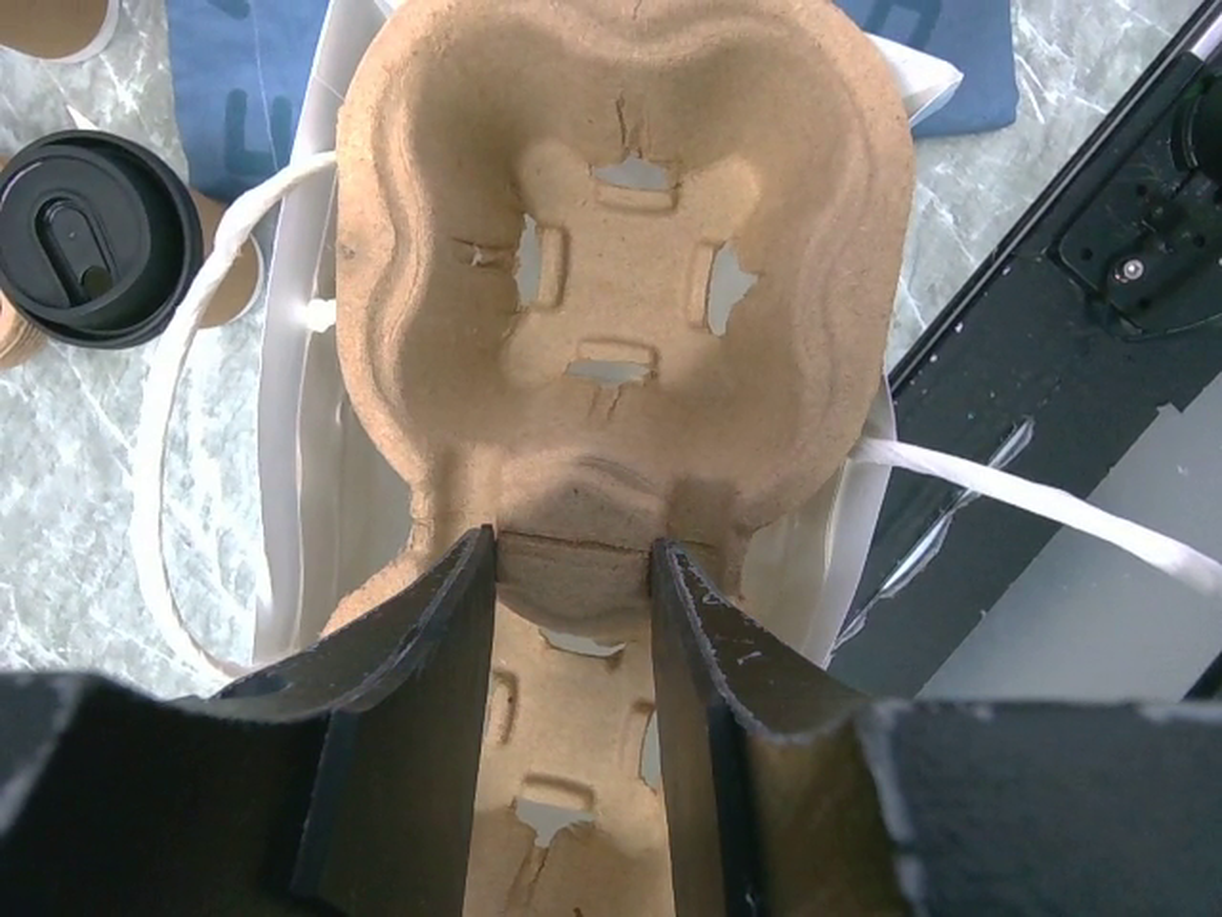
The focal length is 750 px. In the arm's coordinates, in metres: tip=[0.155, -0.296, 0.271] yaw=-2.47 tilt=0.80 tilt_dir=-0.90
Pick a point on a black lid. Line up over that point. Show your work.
Black lid: pixel (100, 220)
Going straight down, the gripper lands at: (578, 552)
Gap right in the image ≈ -0.202 m
Gap up in the image ≈ 0.101 m
Image right, in the arm's axes = (cos(yaw), sin(yaw)) = (cos(-2.47), sin(-2.47)) = (-0.783, -0.622)
Image up, in the arm's axes = (-sin(yaw), cos(yaw)) = (0.622, -0.783)
Move = gap right × image right + gap up × image up = -0.202 × (-0.783, -0.622) + 0.101 × (0.622, -0.783) = (0.221, 0.047) m
Target = tip + move = (0.155, -0.296) + (0.221, 0.047) = (0.376, -0.249) m
Distance to move = √(0.221² + 0.047²) = 0.226 m
Already lined up (within 0.02 m)? 0.226 ≥ 0.02, so no
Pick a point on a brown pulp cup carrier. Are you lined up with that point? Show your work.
Brown pulp cup carrier: pixel (485, 113)
Going straight down, the gripper lands at: (578, 552)
Gap right in the image ≈ -0.020 m
Gap up in the image ≈ 0.087 m
Image right, in the arm's axes = (cos(yaw), sin(yaw)) = (cos(-2.47), sin(-2.47)) = (-0.783, -0.622)
Image up, in the arm's axes = (-sin(yaw), cos(yaw)) = (0.622, -0.783)
Move = gap right × image right + gap up × image up = -0.020 × (-0.783, -0.622) + 0.087 × (0.622, -0.783) = (0.070, -0.056) m
Target = tip + move = (0.155, -0.296) + (0.070, -0.056) = (0.225, -0.352) m
Distance to move = √(0.070² + (-0.056)²) = 0.090 m
Lined up (within 0.02 m)? 0.090 ≥ 0.02, so no
